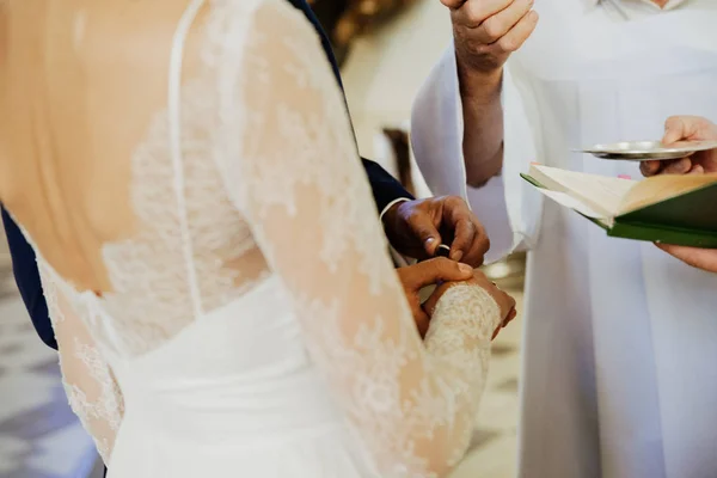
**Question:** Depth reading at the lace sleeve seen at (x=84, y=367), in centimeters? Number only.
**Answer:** 131

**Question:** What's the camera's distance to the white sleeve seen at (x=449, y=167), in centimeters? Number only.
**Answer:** 171

